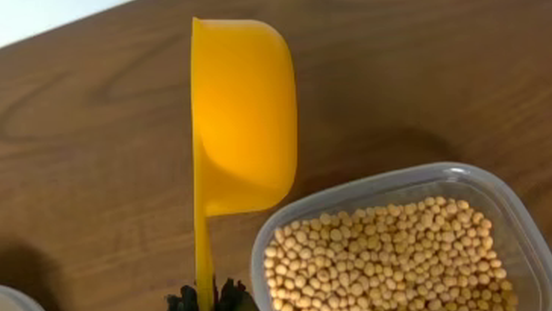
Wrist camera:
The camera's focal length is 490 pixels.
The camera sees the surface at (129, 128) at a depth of 17.0 inches.
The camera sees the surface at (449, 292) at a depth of 12.4 inches.
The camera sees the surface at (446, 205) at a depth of 13.0 inches.
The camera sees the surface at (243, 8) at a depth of 19.0 inches.
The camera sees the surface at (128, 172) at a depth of 16.2 inches.
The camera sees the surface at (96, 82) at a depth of 18.0 inches.
